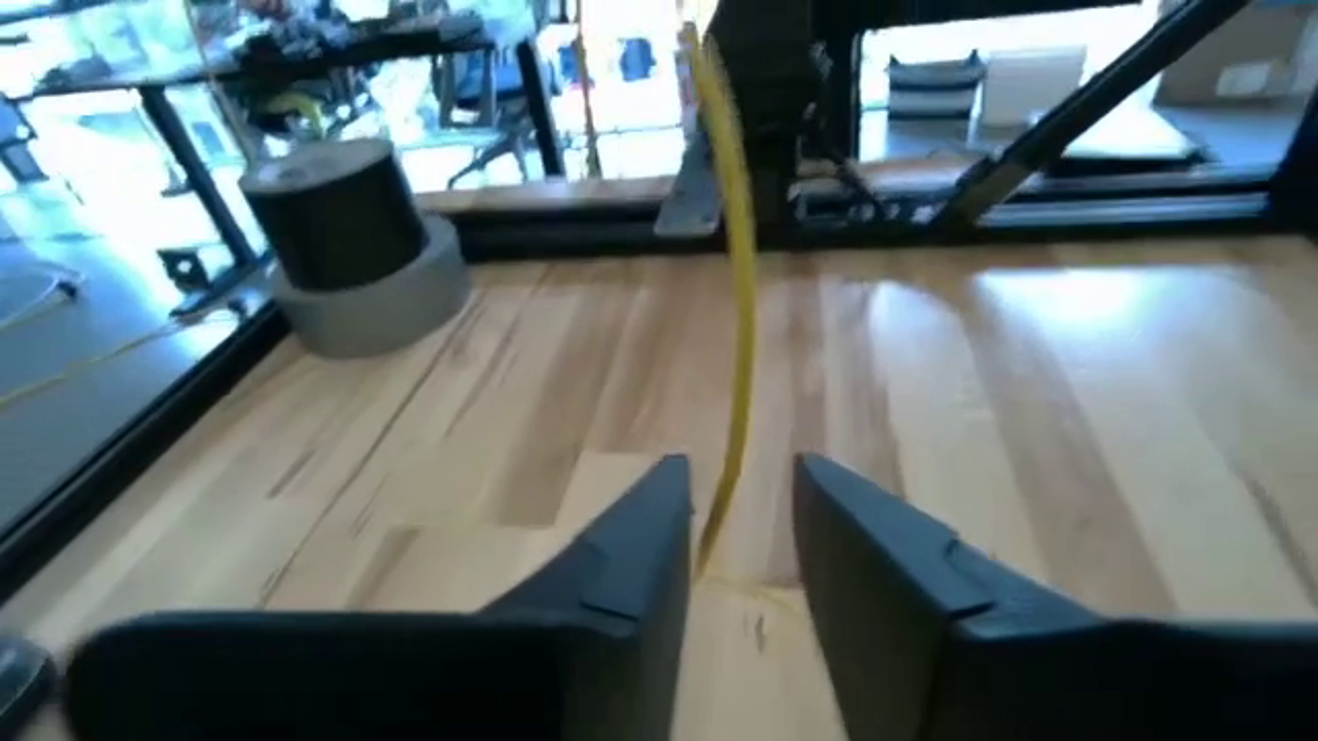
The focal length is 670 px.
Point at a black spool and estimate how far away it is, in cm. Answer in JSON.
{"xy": [326, 194], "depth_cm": 43.9}
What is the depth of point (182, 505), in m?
0.389
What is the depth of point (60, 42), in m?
2.097
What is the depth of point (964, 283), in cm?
48.3
